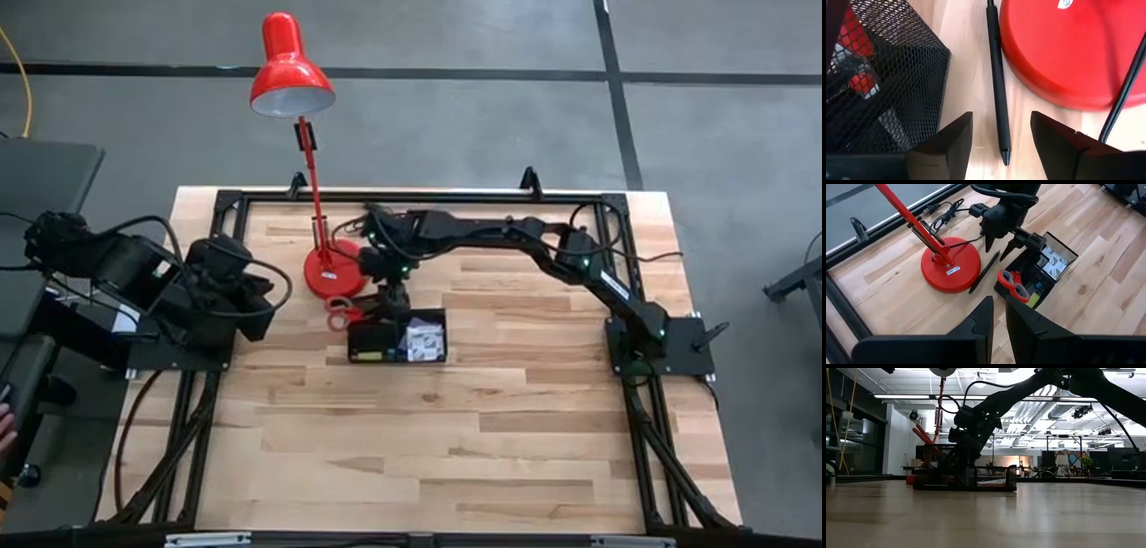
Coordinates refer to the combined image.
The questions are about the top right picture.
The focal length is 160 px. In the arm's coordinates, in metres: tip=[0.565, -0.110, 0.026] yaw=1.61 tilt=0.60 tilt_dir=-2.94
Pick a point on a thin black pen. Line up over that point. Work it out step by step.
Thin black pen: pixel (997, 79)
Where the gripper would land: (1005, 119)
Error right in the image ≈ -0.006 m
Error up in the image ≈ 0.032 m
Image right, in the arm's axes = (cos(yaw), sin(yaw)) = (cos(1.61), sin(1.61)) = (-0.039, 0.999)
Image up, in the arm's axes = (-sin(yaw), cos(yaw)) = (-0.999, -0.039)
Move = error right · image right + error up · image up = -0.006 · (-0.039, 0.999) + 0.032 · (-0.999, -0.039) = (-0.032, -0.007) m
Target = tip + move = (0.565, -0.110) + (-0.032, -0.007) = (0.533, -0.117) m
Distance to move = √((-0.032)² + (-0.007)²) = 0.033 m
Lined up already (within 0.02 m)? 0.033 ≥ 0.02, so no
